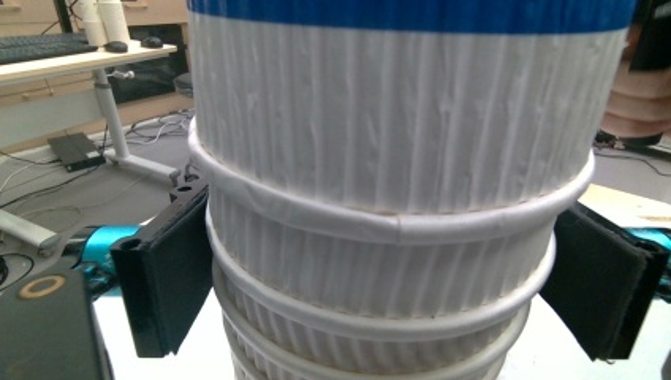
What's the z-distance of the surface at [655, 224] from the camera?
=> 17.5 in
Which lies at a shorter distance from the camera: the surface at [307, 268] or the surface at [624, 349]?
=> the surface at [307, 268]
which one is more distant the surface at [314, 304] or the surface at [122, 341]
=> the surface at [122, 341]
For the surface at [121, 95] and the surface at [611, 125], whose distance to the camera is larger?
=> the surface at [121, 95]
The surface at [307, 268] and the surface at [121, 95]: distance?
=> 106.6 in
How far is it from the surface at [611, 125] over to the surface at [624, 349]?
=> 9.0 in
